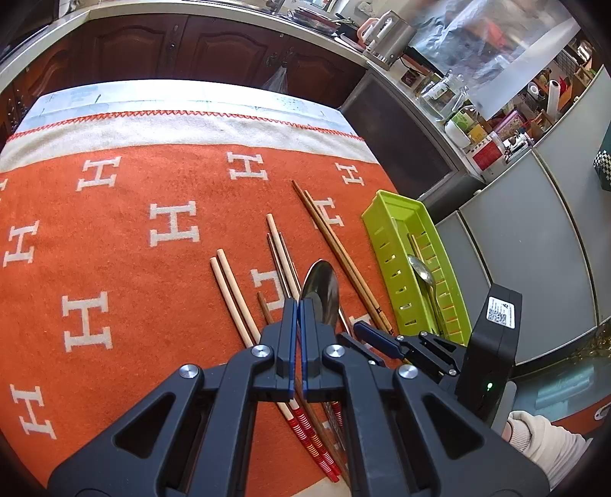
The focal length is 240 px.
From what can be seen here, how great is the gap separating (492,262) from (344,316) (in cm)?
60.9

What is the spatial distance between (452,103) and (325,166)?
0.716 meters

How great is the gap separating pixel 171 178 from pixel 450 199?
2.541 feet

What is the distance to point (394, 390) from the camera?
62mm

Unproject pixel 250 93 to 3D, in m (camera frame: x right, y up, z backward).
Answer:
(-0.089, 0.270, -0.367)

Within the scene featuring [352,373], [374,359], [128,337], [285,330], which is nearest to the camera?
[352,373]

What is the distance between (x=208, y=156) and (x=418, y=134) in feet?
2.368

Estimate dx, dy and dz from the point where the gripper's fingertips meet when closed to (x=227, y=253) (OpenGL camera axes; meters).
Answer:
(-0.064, 0.023, -0.074)

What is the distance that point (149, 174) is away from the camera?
0.200 meters

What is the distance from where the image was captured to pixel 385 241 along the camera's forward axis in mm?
281

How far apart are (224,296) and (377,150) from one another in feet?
2.777

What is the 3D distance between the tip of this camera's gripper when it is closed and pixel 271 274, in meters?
0.088

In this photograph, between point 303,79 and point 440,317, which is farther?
point 303,79

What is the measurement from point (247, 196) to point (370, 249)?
0.168 m

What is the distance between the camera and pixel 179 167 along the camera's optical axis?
221mm

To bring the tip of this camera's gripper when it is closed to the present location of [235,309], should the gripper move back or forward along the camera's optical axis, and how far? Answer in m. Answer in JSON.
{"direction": "forward", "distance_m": 0.048}

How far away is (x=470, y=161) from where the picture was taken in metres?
0.622

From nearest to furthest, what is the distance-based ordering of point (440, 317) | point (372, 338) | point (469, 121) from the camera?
point (372, 338)
point (440, 317)
point (469, 121)

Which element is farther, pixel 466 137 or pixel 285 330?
pixel 466 137

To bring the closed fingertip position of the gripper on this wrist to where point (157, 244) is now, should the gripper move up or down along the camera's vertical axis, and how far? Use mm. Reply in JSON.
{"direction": "up", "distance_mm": 31}

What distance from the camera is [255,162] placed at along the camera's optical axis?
27.8 cm

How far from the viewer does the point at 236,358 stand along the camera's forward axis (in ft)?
0.243

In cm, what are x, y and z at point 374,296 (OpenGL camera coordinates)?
(8.8, -6.6, -26.0)

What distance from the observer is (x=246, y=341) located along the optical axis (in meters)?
0.170

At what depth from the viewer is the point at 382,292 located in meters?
0.269

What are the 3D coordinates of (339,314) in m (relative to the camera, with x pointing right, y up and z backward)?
(0.041, -0.075, -0.227)
